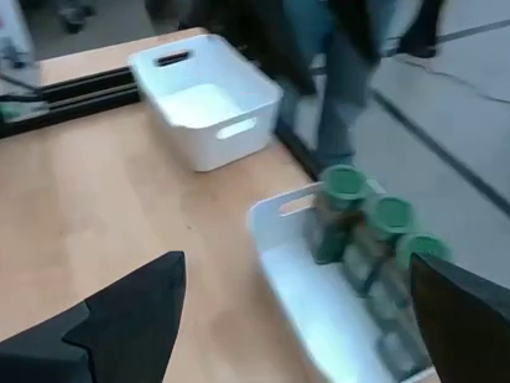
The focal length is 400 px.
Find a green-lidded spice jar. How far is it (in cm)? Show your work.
Position in the image: (338, 201)
Edges: (314, 209), (357, 221)
Apparent size = sqrt((357 - 314)^2 + (221 - 209)^2) = 45 px
True size ≈ 4.3 cm
Distance from the camera = focal length * true size / apparent size = 400 * 4.3 / 45 = 38.2 cm
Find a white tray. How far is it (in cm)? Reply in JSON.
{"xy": [333, 326], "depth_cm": 38.9}
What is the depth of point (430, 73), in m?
2.163
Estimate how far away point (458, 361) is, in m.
0.084
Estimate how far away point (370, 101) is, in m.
1.991
